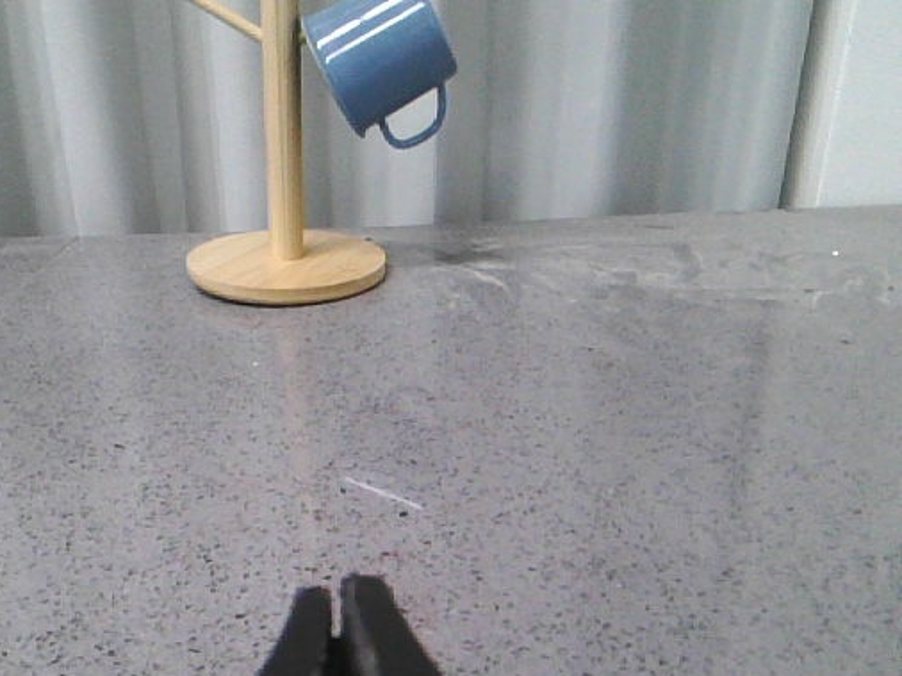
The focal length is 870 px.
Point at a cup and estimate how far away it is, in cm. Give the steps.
Pixel: (380, 52)
Edges: (334, 92), (446, 42)
Size in pixels = sqrt((446 - 334)^2 + (92 - 42)^2) = 123 px
Actual size: about 6.6 cm
Distance = focal length * actual size / size in pixels = 870 * 6.6 / 123 = 46.7 cm
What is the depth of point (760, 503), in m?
0.294
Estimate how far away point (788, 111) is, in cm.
66.9
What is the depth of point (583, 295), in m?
0.504
